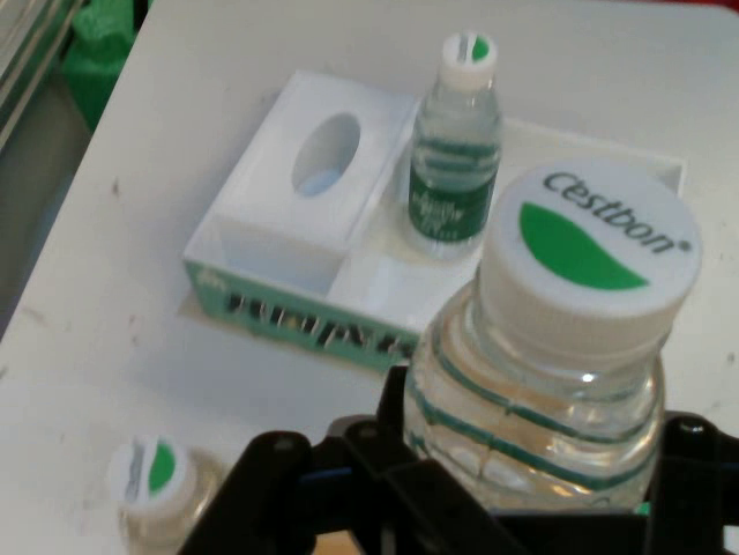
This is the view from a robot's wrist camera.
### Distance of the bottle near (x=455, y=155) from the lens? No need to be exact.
44 cm

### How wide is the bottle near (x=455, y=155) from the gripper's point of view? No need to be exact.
6 cm

